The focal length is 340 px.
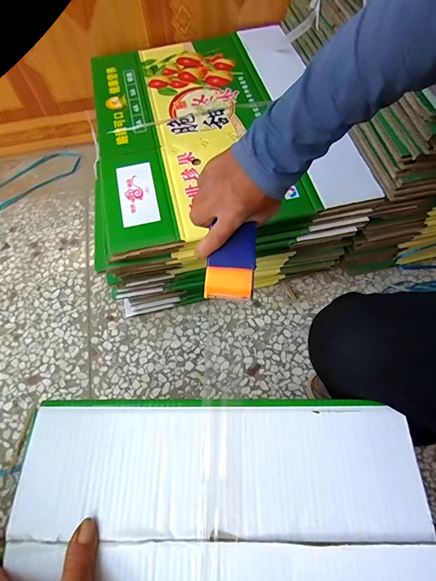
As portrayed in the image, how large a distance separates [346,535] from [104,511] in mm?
224

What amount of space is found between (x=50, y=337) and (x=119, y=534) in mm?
587

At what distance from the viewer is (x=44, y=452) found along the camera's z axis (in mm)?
350

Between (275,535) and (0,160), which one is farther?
(0,160)

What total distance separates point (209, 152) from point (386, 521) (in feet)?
2.119

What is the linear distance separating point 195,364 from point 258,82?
26.56 inches

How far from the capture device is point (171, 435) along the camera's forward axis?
35.6 cm

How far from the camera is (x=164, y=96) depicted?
2.595 ft

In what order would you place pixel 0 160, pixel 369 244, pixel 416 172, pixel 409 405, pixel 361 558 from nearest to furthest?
pixel 361 558, pixel 409 405, pixel 416 172, pixel 369 244, pixel 0 160

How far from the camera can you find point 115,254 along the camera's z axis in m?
0.590

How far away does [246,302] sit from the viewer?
0.828 m

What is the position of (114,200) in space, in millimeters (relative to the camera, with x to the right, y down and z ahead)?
(-197, -171, 648)

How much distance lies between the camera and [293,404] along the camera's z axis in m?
0.365

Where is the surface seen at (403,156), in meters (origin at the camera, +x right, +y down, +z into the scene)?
(0.304, -0.220, 0.558)

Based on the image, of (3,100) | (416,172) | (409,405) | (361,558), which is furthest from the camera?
(3,100)

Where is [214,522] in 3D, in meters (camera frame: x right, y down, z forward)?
(-0.003, 0.214, 0.315)

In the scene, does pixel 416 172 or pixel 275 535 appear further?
pixel 416 172

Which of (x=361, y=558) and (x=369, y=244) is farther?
(x=369, y=244)

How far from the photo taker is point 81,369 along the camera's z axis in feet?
2.524

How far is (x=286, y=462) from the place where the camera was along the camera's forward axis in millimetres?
338

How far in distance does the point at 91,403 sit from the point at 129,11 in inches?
37.12

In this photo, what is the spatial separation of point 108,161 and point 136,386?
1.568 feet

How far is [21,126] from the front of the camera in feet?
3.346
